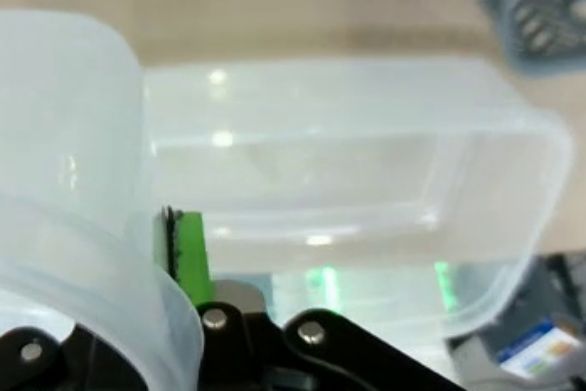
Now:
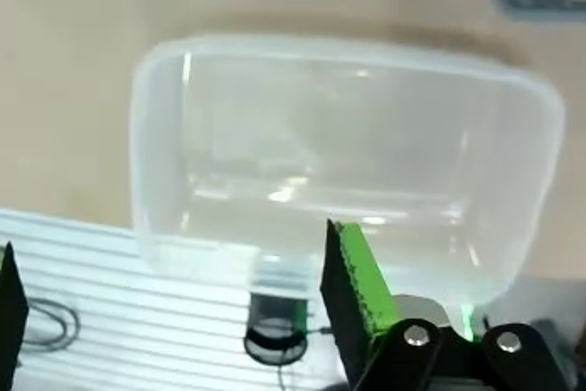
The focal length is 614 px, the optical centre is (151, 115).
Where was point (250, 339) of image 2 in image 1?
hidden
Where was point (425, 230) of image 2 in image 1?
[397, 235]
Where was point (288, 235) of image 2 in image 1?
[242, 259]
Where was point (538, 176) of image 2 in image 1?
[536, 212]
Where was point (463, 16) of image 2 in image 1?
[440, 10]
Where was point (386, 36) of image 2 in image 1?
[342, 45]
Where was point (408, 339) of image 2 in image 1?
on the gripper
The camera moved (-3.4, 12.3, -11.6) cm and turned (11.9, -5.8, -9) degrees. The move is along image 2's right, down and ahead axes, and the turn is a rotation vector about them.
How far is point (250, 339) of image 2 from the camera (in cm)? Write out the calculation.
In image 1: hidden, so can't triangulate
Estimated depth ≈ 71.6 cm
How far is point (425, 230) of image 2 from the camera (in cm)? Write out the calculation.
In image 1: (397, 235)
Lens distortion: too large to triangulate
Estimated depth ≈ 54.8 cm
